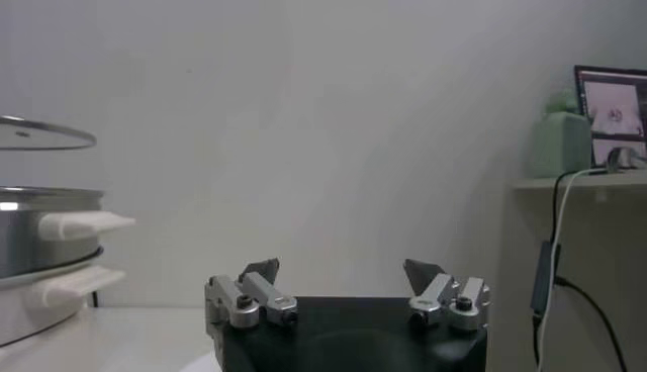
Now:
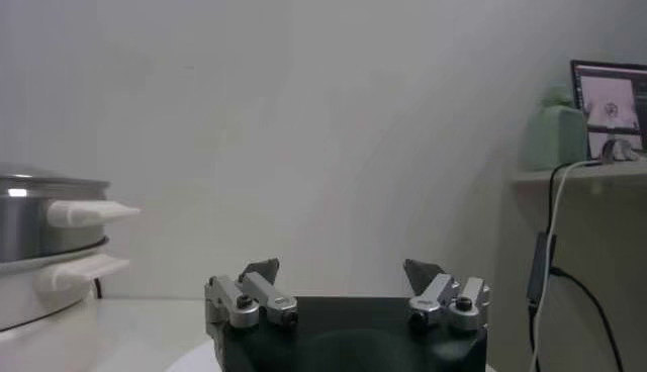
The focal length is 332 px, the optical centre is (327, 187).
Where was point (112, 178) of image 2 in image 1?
[109, 185]
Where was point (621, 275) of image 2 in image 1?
[625, 283]
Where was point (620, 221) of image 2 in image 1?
[624, 229]
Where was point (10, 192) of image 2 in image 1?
[1, 206]
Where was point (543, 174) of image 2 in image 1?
[547, 181]
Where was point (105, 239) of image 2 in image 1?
[100, 249]
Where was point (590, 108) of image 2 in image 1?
[594, 114]
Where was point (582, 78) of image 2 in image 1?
[586, 84]
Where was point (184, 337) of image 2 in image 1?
[181, 349]
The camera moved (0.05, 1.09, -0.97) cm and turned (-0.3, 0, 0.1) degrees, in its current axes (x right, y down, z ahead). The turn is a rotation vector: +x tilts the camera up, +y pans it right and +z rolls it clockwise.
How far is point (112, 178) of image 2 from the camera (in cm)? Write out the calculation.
Same point in image 1: (109, 185)
Lens distortion: small
With the camera's turn undone = (109, 185) rotated by (0.3, 0, -0.1) degrees = (109, 184)
Shift in y = 184 - 178 = 6 px, too small to triangulate
Depth ≈ 64.8 cm
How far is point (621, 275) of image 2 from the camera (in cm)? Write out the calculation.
Same point in image 1: (625, 283)
Lens distortion: small
With the camera's turn undone = (625, 283) rotated by (0.3, 0, -0.1) degrees = (625, 281)
Shift in y = 281 - 275 = 6 px, too small to triangulate
Depth ≈ 76.1 cm
